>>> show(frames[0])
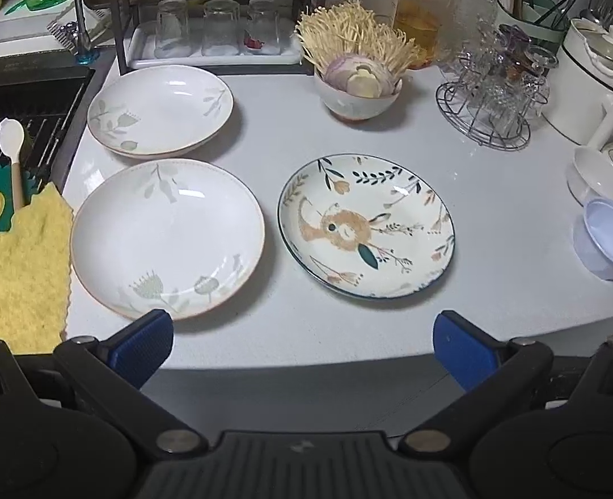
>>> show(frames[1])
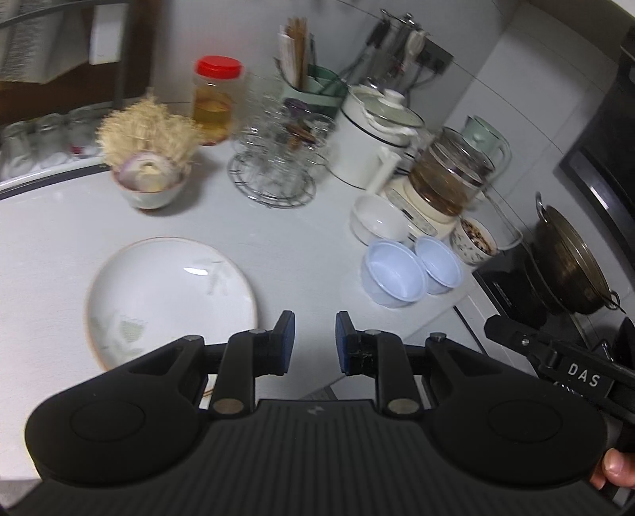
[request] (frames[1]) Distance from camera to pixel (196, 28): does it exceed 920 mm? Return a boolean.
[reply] False
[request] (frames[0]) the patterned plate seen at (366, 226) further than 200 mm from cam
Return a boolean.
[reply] True
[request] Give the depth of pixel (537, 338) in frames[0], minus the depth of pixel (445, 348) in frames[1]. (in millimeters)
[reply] 327 mm.
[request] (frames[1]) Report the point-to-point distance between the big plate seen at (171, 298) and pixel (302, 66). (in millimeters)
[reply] Approximately 508 mm.
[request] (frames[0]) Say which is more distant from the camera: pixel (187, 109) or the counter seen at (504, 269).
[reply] Pixel (187, 109).
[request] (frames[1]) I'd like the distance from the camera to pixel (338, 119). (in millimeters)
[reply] Approximately 603 mm.
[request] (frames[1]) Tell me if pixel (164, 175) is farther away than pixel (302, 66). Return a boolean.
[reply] False
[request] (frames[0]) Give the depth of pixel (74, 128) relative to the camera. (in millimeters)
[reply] Approximately 494 mm.
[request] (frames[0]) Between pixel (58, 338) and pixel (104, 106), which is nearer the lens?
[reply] Pixel (58, 338).
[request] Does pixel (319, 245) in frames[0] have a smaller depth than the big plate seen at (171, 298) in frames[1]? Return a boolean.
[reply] False
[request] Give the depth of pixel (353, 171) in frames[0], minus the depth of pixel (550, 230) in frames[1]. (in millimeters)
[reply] -99 mm.
